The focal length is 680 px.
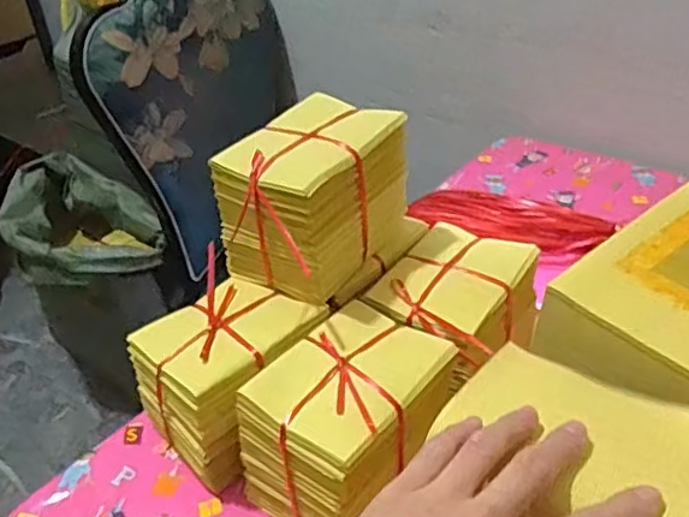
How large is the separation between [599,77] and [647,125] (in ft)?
0.385

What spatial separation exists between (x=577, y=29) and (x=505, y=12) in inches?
4.90

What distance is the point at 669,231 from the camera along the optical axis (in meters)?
0.490

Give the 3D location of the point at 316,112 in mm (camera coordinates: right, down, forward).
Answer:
(-29, -150, 698)

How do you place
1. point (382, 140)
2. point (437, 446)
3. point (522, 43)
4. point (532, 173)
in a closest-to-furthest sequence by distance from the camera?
point (437, 446)
point (382, 140)
point (532, 173)
point (522, 43)

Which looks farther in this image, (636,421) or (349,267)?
(349,267)

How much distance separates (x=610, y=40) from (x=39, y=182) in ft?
4.232

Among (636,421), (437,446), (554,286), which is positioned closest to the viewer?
(437,446)

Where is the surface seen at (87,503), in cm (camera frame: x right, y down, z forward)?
(-24.2, 23.0, 63.2)

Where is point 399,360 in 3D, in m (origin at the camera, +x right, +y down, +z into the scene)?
(0.047, 0.087, 0.587)

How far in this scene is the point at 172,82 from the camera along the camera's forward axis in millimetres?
1219

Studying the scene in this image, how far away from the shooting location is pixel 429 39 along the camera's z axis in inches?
48.66

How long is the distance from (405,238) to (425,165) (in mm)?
636

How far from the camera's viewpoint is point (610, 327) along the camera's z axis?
0.421 meters

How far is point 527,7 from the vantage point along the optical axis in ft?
3.860

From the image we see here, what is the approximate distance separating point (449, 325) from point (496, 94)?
747 mm

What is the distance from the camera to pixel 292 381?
56.0cm

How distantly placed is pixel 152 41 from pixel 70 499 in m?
0.807

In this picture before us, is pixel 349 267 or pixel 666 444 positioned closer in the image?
pixel 666 444

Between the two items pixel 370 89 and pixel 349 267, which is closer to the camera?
pixel 349 267

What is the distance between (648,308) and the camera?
43.3 cm

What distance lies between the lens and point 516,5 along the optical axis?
1.178 m

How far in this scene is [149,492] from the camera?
2.107 feet
